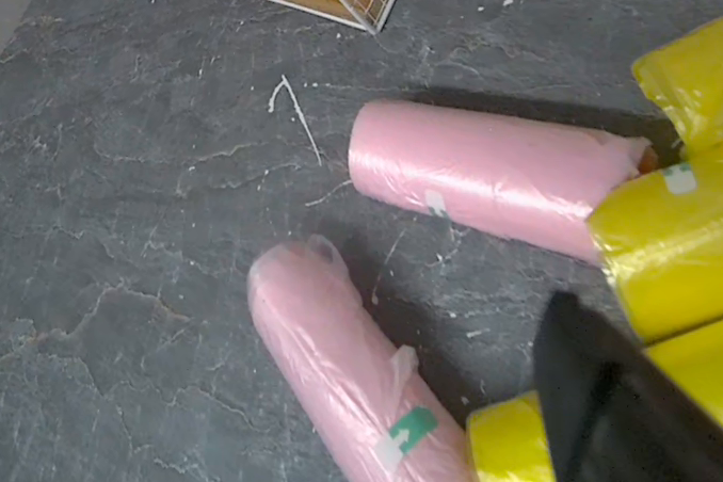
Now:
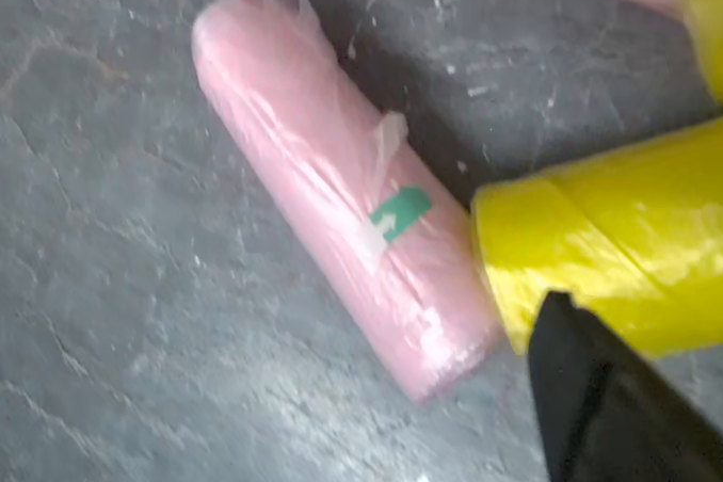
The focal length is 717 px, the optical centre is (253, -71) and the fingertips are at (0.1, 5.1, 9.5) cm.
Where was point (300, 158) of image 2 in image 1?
[334, 382]
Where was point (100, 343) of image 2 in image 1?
out of view
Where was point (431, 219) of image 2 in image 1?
[436, 434]
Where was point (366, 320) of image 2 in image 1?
out of view
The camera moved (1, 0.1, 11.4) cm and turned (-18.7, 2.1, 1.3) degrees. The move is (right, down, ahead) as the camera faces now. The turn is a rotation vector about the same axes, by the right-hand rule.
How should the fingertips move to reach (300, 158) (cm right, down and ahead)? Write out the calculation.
Match in image 1: (334, 382)
Lens distortion: small, but non-square pixels can throw off triangulation
Depth ≈ 24.5 cm
Right of the camera ≈ 1.6 cm
Down from the camera ≈ 7.3 cm
From the fingertips = (right, down, depth) - fingertips = (1.6, 7.3, 24.5) - (0.1, 5.1, 9.5) = (1.5, 2.2, 15.0) cm
Would closing now pinch that exact spot? no
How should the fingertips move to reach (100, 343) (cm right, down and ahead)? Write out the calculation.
Match in image 1: out of view, so can't triangulate
Depth ≈ 32.3 cm
Right of the camera ≈ -6.8 cm
Down from the camera ≈ 17.4 cm
From the fingertips = (right, down, depth) - fingertips = (-6.8, 17.4, 32.3) - (0.1, 5.1, 9.5) = (-6.9, 12.3, 22.8) cm
Would closing now pinch that exact spot? no
